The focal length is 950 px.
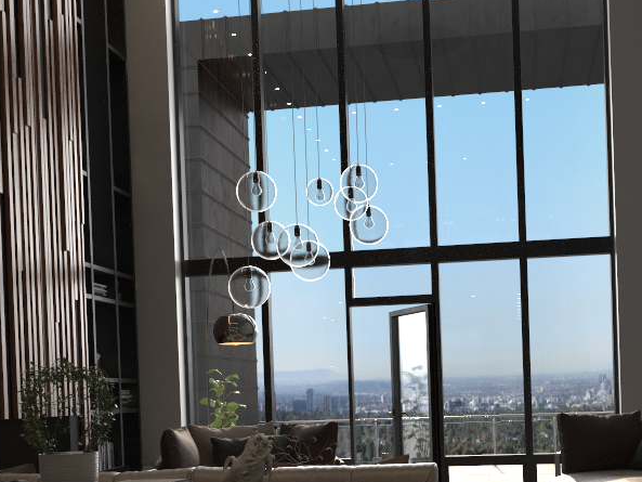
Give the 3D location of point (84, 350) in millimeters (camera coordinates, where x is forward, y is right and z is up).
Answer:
(8099, -1989, -927)

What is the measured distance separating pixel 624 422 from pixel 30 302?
4.78 meters

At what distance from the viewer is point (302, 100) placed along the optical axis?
9911 millimetres

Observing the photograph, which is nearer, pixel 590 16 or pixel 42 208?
pixel 42 208

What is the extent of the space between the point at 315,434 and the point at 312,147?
11.1ft

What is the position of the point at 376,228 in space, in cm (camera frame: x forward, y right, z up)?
(584, 34, 7)

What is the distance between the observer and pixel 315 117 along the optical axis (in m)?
9.86

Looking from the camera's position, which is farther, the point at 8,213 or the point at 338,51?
the point at 338,51

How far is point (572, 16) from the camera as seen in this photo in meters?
9.48

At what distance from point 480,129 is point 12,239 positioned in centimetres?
461

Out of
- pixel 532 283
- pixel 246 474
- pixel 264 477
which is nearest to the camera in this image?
pixel 246 474

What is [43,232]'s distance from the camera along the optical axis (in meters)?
7.59

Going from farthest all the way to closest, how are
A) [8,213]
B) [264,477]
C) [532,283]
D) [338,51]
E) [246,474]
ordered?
[338,51] → [532,283] → [8,213] → [264,477] → [246,474]

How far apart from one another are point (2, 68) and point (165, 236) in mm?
2798

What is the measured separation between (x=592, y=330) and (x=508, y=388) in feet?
3.20

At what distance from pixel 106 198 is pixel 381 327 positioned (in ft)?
60.2

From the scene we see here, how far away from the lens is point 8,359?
22.7ft

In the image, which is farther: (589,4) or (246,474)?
(589,4)

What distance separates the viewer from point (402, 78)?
9739 mm

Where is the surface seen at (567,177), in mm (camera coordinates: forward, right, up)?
(9249, 2380, 611)

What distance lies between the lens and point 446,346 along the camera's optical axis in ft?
30.3

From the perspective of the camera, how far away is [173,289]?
9.61 meters

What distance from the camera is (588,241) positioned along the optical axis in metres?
9.01
